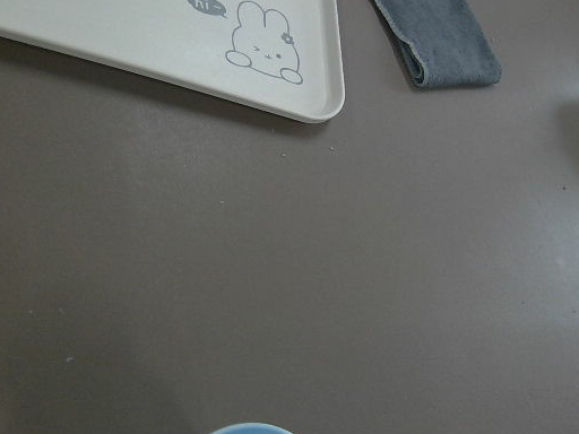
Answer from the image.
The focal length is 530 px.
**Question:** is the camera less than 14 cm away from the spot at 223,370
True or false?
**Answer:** False.

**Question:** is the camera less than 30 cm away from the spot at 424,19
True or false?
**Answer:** False.

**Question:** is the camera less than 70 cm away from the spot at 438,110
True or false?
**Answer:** True.

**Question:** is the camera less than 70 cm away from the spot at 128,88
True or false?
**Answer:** True.

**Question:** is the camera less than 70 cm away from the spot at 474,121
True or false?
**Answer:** True.

